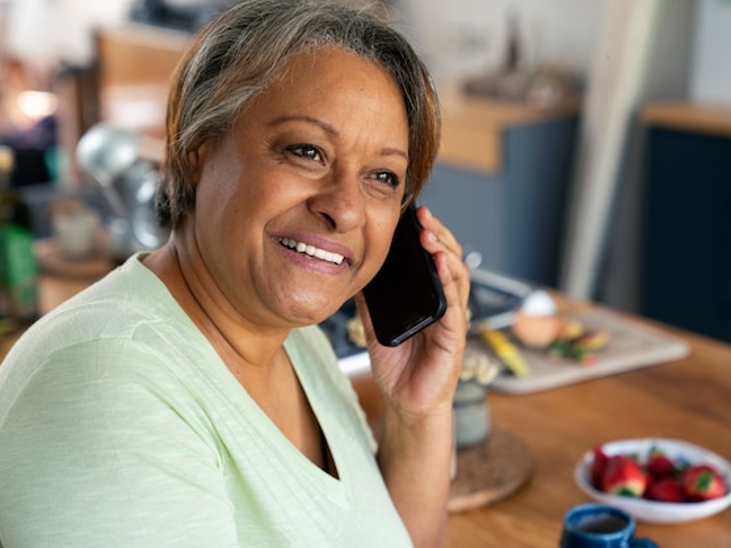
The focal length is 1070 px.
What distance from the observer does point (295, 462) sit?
3.33 ft

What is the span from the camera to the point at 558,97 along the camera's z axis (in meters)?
3.71

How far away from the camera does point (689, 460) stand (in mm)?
1394

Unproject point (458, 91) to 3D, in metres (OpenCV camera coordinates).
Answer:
(0.34, -0.68, 3.94)

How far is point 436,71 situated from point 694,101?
1.29 metres

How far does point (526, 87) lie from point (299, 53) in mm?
2755

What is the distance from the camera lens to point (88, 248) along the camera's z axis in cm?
233

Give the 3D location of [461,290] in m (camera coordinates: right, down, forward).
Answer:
(0.12, 0.02, 1.32)

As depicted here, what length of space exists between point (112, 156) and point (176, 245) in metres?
1.03

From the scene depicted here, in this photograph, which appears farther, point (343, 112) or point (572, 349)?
point (572, 349)

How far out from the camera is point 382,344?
126 cm

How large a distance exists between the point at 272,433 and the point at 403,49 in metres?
0.40

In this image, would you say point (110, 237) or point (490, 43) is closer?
point (110, 237)

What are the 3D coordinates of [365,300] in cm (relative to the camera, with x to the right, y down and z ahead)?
(0, 3, 133)

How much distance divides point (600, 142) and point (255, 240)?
272 centimetres

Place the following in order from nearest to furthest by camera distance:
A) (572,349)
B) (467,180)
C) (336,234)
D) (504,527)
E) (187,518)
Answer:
(187,518), (336,234), (504,527), (572,349), (467,180)

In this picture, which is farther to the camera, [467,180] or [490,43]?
[490,43]

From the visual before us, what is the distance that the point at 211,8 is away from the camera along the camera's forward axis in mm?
4771

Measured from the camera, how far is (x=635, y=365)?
69.3 inches

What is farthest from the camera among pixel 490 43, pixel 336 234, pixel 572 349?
pixel 490 43

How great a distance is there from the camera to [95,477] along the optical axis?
809mm

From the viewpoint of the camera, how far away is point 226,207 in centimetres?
100

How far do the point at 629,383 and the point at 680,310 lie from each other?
6.10ft
